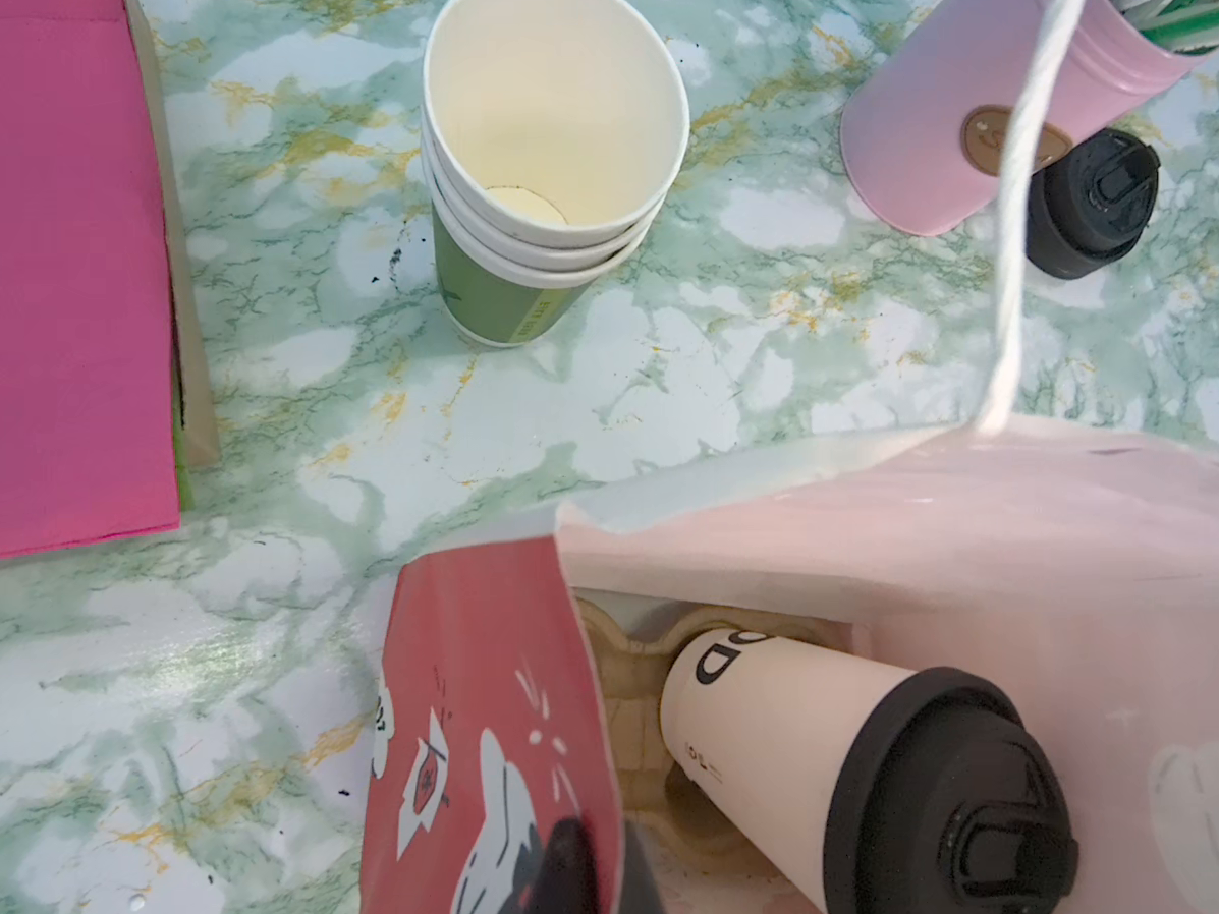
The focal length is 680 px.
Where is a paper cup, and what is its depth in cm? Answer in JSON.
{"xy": [556, 101], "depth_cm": 25.4}
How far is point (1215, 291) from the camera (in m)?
0.525
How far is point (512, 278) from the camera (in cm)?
25.0
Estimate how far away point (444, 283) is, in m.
0.308
